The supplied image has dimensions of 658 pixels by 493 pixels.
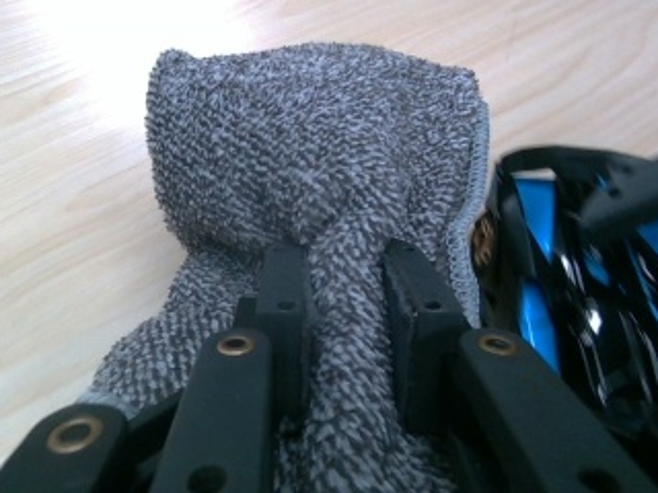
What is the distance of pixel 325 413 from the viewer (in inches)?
2.76

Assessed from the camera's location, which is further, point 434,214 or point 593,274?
point 593,274

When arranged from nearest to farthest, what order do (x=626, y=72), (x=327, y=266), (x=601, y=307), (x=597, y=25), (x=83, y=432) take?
1. (x=83, y=432)
2. (x=327, y=266)
3. (x=601, y=307)
4. (x=626, y=72)
5. (x=597, y=25)

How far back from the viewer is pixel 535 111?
0.724 feet

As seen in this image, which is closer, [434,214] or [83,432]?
[83,432]

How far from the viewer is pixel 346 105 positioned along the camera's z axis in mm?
93

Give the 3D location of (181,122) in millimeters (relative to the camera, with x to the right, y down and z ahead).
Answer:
(-30, -25, 88)

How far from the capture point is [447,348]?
0.072 m

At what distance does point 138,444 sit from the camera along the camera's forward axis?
0.191ft

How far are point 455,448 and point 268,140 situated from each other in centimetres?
6.2

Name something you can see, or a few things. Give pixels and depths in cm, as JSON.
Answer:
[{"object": "cloth", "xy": [313, 132], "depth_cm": 8.9}]

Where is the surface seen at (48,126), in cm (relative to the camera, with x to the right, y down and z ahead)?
(-11.6, -5.0, 17.6)

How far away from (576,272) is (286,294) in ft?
0.332

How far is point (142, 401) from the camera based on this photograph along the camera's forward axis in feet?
0.254

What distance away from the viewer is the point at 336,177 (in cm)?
8.7

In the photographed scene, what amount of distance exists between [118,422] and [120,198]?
127mm

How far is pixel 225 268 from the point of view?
3.87 inches

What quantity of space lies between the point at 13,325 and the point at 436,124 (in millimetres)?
137
